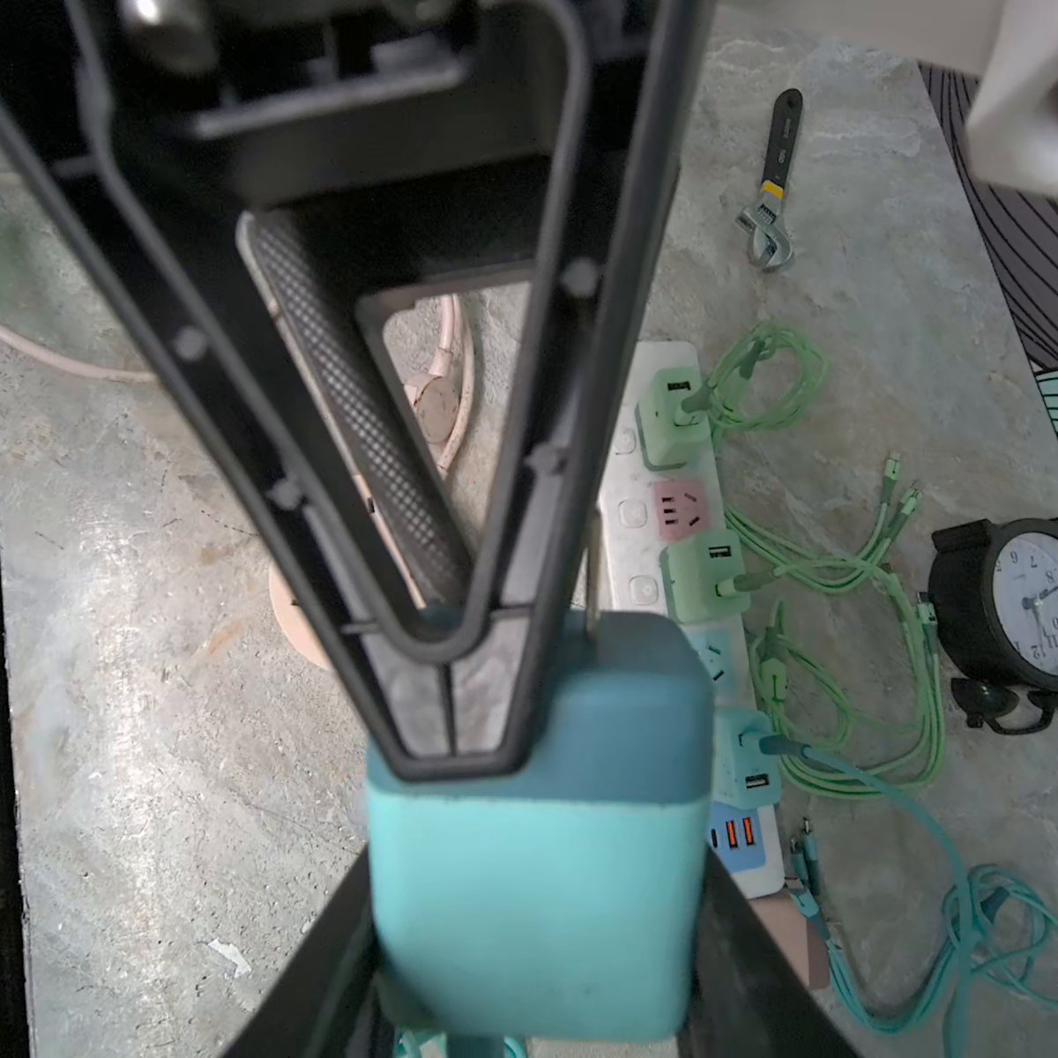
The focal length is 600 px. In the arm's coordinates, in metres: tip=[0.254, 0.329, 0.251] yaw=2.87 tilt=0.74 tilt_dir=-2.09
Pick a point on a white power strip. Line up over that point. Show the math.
White power strip: pixel (632, 512)
Spot straight below the gripper: (525, 860)
Error right in the image ≈ 0.111 m
Error up in the image ≈ 0.114 m
Image right, in the arm's axes = (cos(yaw), sin(yaw)) = (cos(2.87), sin(2.87)) = (-0.963, 0.268)
Image up, in the arm's axes = (-sin(yaw), cos(yaw)) = (-0.268, -0.963)
Move = error right × image right + error up × image up = 0.111 × (-0.963, 0.268) + 0.114 × (-0.268, -0.963) = (-0.137, -0.080) m
Target = tip + move = (0.254, 0.329) + (-0.137, -0.080) = (0.117, 0.249) m
Length of the move = √((-0.137)² + (-0.080)²) = 0.159 m
Lined up already (within 0.02 m)? 0.159 ≥ 0.02, so no
